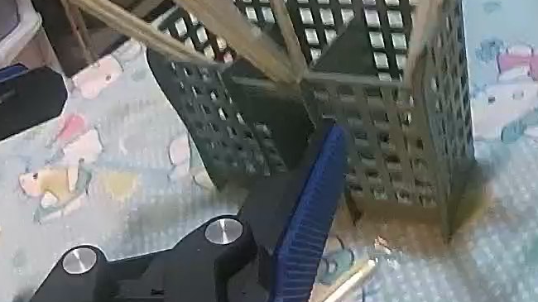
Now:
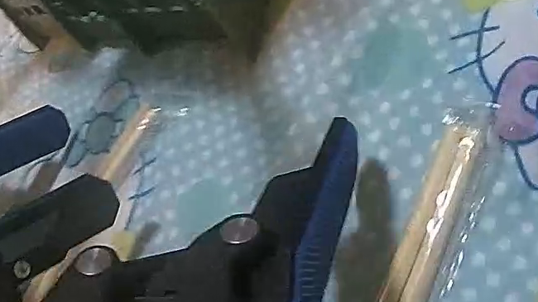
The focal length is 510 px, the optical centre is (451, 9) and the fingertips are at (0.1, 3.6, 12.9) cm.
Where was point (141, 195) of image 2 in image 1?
out of view
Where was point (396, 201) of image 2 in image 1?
out of view
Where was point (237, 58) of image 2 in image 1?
[437, 237]
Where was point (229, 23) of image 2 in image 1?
[445, 217]
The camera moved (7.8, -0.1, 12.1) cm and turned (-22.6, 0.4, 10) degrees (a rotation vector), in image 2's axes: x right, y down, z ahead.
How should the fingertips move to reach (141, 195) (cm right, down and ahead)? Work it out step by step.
Match in image 1: out of view, so can't triangulate
Estimated depth: about 14.0 cm
Right of the camera: about -10.4 cm
Down from the camera: about 6.3 cm
From the fingertips = (right, down, depth) - fingertips = (-10.4, 6.3, 14.0) - (0.1, 3.6, 12.9) = (-10.5, 2.7, 1.1) cm
Between the fingers? no
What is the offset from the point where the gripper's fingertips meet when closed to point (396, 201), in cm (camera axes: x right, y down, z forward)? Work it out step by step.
Match in image 1: out of view, so can't triangulate
Estimated depth: about 12.2 cm
Right of the camera: about -1.4 cm
Down from the camera: about 4.9 cm
From the fingertips = (right, down, depth) - fingertips = (-1.4, 4.9, 12.2) - (0.1, 3.6, 12.9) = (-1.5, 1.3, -0.7) cm
Between the fingers? yes
